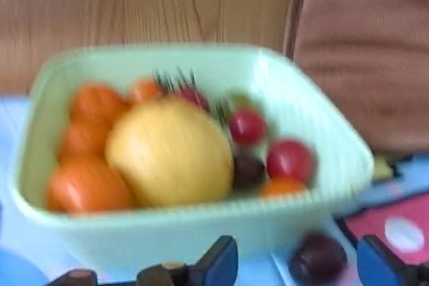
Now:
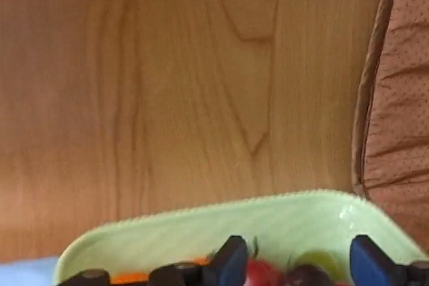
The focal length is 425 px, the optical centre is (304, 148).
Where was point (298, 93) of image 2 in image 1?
out of view
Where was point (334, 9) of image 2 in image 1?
out of view
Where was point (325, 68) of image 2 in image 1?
out of view
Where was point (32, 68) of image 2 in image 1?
out of view
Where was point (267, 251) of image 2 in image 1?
[201, 84]
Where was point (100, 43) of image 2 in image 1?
out of view
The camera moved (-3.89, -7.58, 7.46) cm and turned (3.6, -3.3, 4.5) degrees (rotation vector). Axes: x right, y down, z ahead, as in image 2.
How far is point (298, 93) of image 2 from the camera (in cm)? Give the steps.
Same point in image 1: out of view, so can't triangulate
Estimated depth: about 29.9 cm
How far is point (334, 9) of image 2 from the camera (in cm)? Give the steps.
Same point in image 1: out of view, so can't triangulate
Estimated depth: about 27.1 cm
